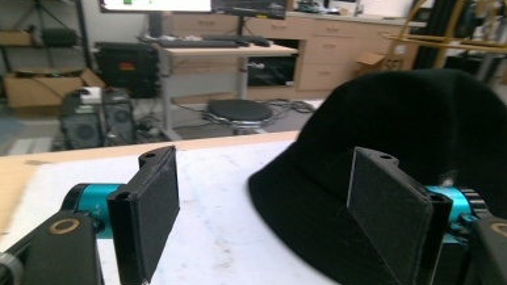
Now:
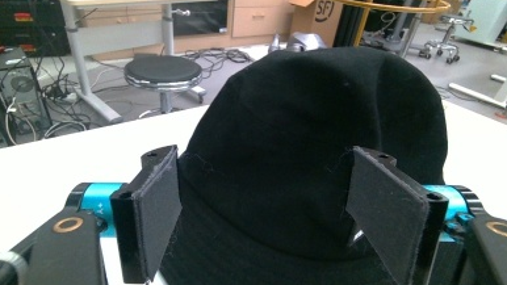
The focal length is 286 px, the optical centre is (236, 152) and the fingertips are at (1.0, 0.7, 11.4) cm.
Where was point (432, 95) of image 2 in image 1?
[502, 107]
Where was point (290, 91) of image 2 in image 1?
[383, 94]
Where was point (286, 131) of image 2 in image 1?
[379, 123]
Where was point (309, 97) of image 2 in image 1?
[397, 99]
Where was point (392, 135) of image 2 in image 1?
[466, 139]
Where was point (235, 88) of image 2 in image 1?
[341, 94]
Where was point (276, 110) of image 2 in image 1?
[371, 108]
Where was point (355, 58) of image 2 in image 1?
[434, 72]
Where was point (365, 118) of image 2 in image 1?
[444, 117]
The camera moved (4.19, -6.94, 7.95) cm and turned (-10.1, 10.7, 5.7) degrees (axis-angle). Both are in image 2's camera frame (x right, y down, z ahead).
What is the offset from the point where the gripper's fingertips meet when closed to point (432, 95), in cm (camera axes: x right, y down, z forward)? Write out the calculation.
Same point in image 1: (502, 107)
Lens distortion: small
Corrected for the turn = (502, 107) rotated by (10.1, -10.7, -5.7) degrees = (419, 42)
Disparity in y = 42 − 95 = -53 px
Pixels from centre = 42 − 152 = -110 px
Depth = (focal length × move down − pixels from centre × move ahead) ÷ disparity = (286 × (-6.94) − (-110) × 7.95) ÷ (-53) = (-1984.84 − (-874.5)) ÷ (-53) = -1110.34 ÷ (-53) = 20.9 cm
Right of the camera ≈ 14.5 cm
Down from the camera ≈ -4.2 cm
From the fingertips = (right, down, depth) − fingertips = (14.5, -4.2, 20.9) − (1.0, 0.7, 11.4) = (13.5, -4.9, 9.5) cm
Between the fingers? no
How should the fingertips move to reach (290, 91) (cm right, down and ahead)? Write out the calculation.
Same point in image 1: (383, 94)
Lens distortion: small
Corrected for the turn = (383, 94) rotated by (10.1, -10.7, -5.7) degrees = (318, 34)
Disparity in y = 34 − 91 = -57 px
Pixels from centre = 34 − 152 = -118 px
Depth = (focal length × move down − pixels from centre × move ahead) ÷ disparity = (286 × (-6.94) − (-118) × 7.95) ÷ (-57) = (-1984.84 − (-938.1)) ÷ (-57) = -1046.74 ÷ (-57) = 18.4 cm
Right of the camera = (x − centre x) × depth ÷ focal length = (290 − 236) × 18.4 ÷ 286 = 3.5 cm
Down from the camera = (y − centre y) × depth ÷ focal length = (91 − 152) × 18.4 ÷ 286 = -3.9 cm
From the fingertips = (right, down, depth) − fingertips = (3.5, -3.9, 18.4) − (1.0, 0.7, 11.4) = (2.5, -4.6, 7.0) cm
Between the fingers? no
